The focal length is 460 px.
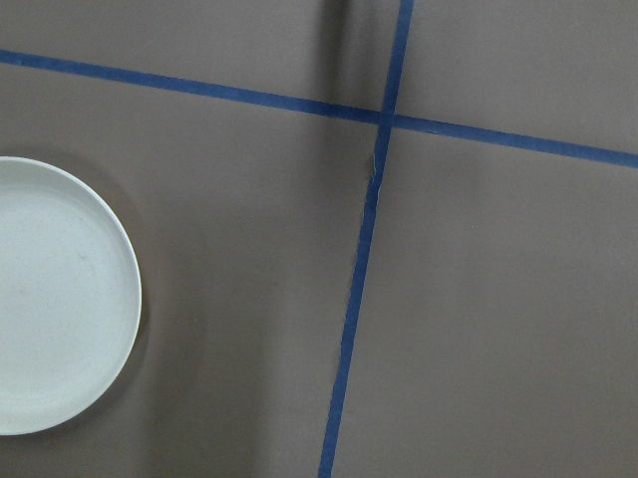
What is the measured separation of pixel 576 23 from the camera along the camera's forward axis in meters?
0.347

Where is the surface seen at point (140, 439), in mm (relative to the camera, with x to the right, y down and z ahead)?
(-140, 157, 356)

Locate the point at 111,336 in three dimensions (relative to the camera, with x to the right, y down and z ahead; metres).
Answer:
(-0.159, 0.075, 0.352)

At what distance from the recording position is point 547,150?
348 mm

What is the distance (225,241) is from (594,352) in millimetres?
293

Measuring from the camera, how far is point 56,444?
359mm

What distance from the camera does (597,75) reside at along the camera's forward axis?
34.7 centimetres

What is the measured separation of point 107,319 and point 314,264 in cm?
16.4

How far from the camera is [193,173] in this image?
1.158 ft

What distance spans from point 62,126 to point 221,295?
0.179 meters

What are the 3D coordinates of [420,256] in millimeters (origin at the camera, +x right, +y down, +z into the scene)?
(76, 14, 350)

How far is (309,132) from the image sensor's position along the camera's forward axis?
351 mm

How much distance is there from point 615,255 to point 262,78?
0.982 feet

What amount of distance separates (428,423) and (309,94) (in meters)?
0.267

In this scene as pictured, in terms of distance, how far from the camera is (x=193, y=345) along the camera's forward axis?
0.355 meters

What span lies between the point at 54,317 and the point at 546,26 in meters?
0.436

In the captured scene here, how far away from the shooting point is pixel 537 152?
0.348 m

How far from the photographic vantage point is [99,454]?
357 millimetres
